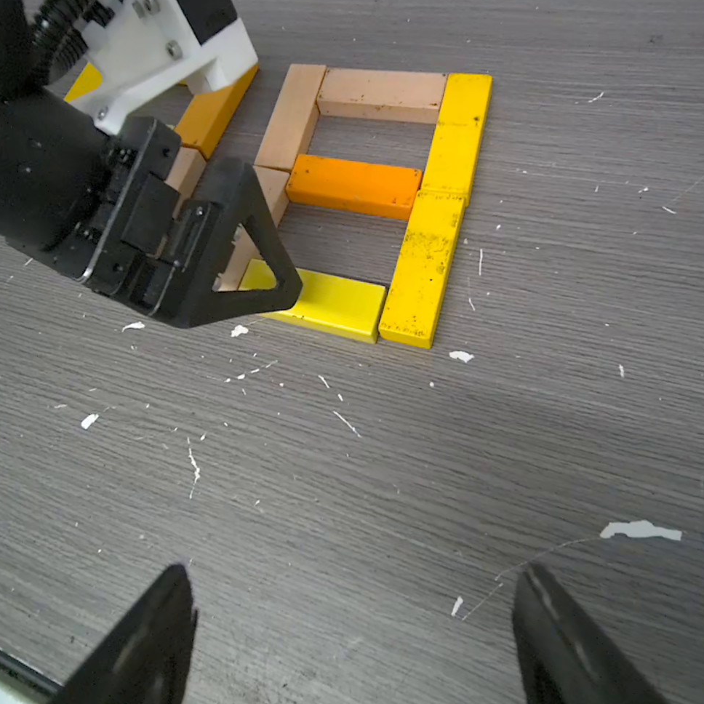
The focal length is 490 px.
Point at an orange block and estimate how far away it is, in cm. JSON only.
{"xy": [341, 185], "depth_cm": 30.8}
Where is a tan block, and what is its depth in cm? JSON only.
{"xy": [399, 97], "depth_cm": 32.3}
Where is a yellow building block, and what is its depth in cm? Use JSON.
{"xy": [210, 112], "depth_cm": 35.5}
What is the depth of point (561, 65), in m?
0.322
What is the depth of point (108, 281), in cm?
17.6
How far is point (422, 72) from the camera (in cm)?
34.5
